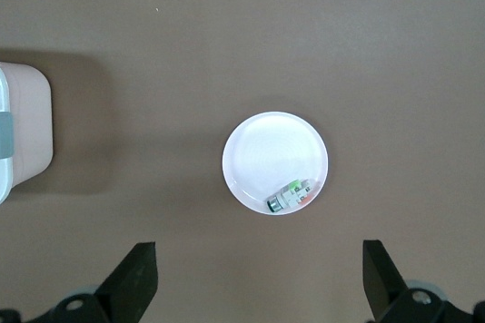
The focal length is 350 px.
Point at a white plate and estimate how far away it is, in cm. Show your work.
Position in the image: (273, 150)
Endpoints: (222, 163), (327, 163)
Apparent size = 327 - 222 = 105 px
True size ≈ 18.4 cm
Distance from the camera = focal length * true size / apparent size = 350 * 18.4 / 105 = 61.3 cm
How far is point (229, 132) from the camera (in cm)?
62.7
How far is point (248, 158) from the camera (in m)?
0.628
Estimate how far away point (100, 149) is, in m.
0.635
